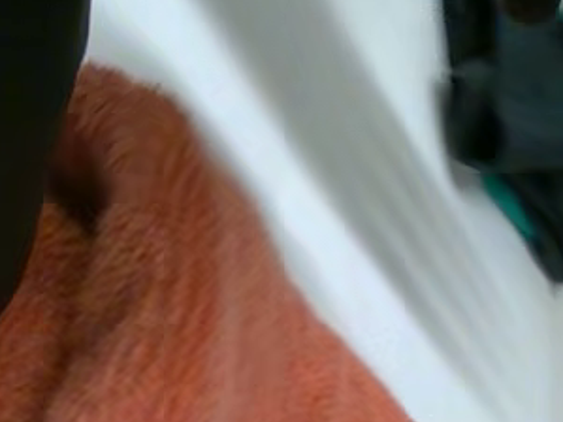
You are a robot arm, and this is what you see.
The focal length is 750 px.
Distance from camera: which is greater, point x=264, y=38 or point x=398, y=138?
point x=398, y=138

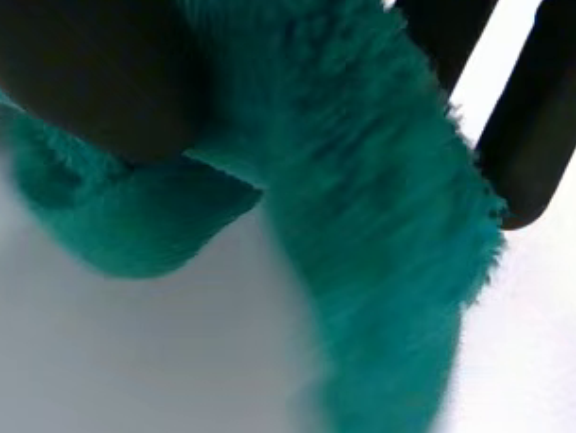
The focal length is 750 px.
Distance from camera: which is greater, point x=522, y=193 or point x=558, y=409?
point x=558, y=409

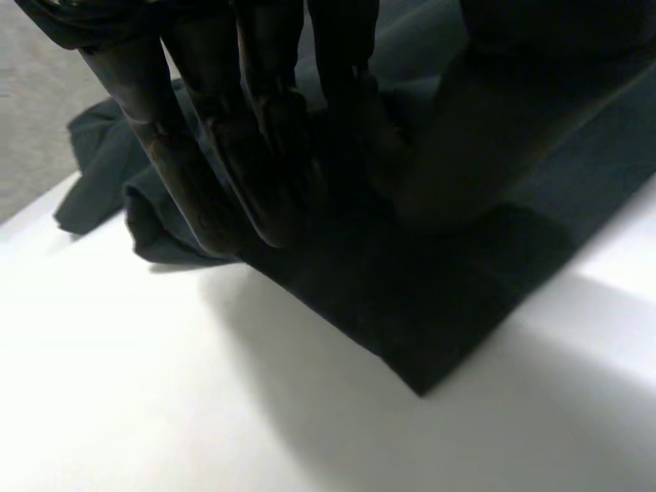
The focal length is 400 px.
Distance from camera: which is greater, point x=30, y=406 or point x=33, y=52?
point x=33, y=52

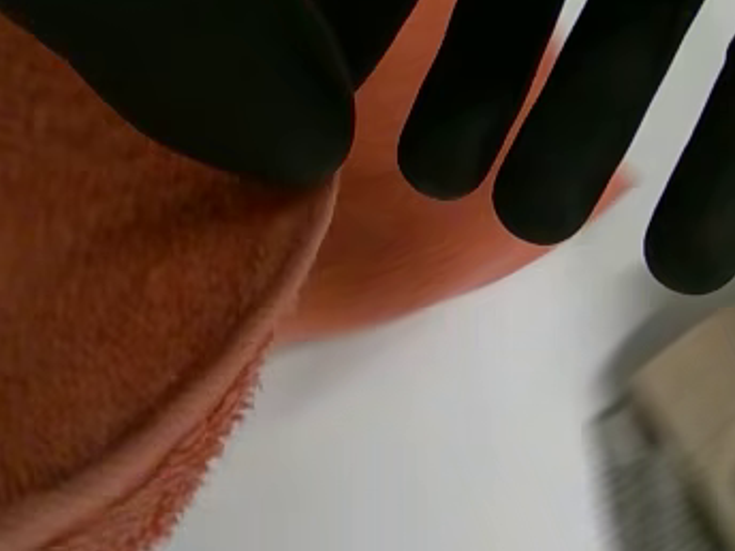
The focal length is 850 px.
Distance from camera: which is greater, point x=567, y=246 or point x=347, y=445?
point x=567, y=246

